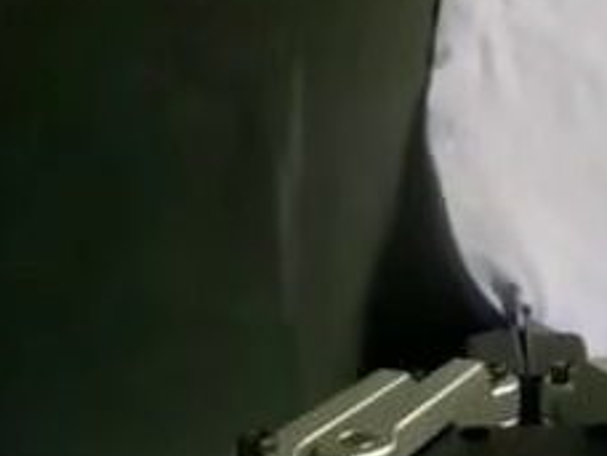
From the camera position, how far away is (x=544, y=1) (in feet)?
1.458

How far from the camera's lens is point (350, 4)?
0.410 m

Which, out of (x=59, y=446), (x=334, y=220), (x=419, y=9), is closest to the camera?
(x=59, y=446)

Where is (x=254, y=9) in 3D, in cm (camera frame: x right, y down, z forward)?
(-2.1, -9.6, 39.0)

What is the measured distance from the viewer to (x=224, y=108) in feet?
1.106

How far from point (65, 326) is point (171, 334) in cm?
2.8

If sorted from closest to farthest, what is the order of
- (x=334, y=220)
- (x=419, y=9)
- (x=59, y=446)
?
(x=59, y=446)
(x=334, y=220)
(x=419, y=9)

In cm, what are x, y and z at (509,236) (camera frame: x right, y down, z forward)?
(7.3, 0.3, 30.3)

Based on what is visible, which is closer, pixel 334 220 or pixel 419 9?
pixel 334 220

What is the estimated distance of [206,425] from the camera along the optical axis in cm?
24.3

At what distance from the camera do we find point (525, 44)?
0.408m

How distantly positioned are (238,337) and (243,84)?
123 mm

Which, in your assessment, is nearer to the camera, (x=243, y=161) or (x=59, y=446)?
(x=59, y=446)

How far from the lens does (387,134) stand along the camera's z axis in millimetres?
344

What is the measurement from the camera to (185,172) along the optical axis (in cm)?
31.0

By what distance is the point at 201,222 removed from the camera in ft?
0.962

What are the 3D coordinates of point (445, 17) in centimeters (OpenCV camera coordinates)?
(6.9, -10.2, 41.4)

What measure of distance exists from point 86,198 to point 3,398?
0.073m

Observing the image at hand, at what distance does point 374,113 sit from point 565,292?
4.37 inches

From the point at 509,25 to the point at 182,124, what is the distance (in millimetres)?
181

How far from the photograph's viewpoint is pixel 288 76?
360 mm

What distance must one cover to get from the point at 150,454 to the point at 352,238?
9.8 cm
